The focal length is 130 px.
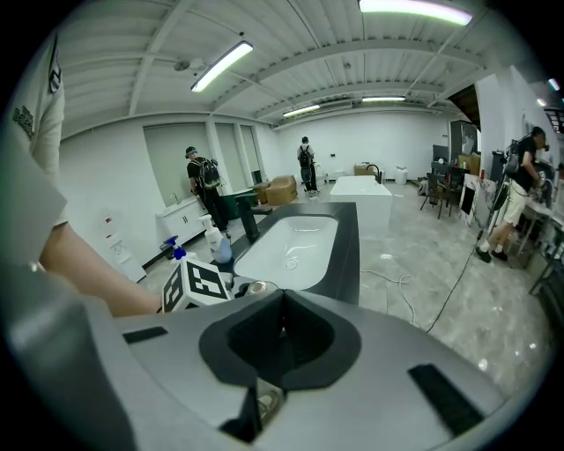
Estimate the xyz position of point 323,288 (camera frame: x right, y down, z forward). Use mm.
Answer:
(95, 148, 291)

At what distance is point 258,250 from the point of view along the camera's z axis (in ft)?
1.746

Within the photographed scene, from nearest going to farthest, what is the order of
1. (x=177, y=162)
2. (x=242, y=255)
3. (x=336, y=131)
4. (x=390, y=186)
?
1. (x=242, y=255)
2. (x=177, y=162)
3. (x=390, y=186)
4. (x=336, y=131)

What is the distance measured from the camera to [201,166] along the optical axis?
2.049 metres

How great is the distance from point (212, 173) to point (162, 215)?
3.848ft

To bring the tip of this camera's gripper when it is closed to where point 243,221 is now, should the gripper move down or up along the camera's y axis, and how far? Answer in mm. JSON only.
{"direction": "up", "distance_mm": 71}

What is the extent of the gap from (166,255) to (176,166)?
2.025 meters

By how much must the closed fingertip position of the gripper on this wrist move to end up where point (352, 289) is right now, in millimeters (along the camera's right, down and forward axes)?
(165, 92, 162)

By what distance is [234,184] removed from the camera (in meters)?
4.094

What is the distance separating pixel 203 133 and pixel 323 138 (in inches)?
168.80

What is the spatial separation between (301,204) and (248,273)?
0.591 meters

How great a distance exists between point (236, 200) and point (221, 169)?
140.34 inches

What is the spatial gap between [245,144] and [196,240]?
355.1 cm

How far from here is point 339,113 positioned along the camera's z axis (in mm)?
3642

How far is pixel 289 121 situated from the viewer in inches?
181.61

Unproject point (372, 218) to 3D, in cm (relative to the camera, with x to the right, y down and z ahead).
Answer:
(116.6, -10.3, 156.7)

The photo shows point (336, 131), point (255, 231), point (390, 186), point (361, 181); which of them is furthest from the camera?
point (336, 131)

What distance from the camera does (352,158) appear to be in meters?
4.557

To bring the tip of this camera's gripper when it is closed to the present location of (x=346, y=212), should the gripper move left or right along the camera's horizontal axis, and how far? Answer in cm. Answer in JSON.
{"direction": "right", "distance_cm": 32.3}

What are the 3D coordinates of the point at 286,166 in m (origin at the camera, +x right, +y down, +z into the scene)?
(0.145, -2.736, 5.791)

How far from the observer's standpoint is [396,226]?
1.762 m

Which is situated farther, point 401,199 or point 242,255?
point 401,199

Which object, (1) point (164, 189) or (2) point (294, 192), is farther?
(2) point (294, 192)

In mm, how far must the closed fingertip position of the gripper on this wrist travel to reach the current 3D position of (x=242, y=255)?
398

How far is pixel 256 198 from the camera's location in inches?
157.13

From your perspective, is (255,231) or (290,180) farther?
(290,180)

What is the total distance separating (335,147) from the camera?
4.637 m
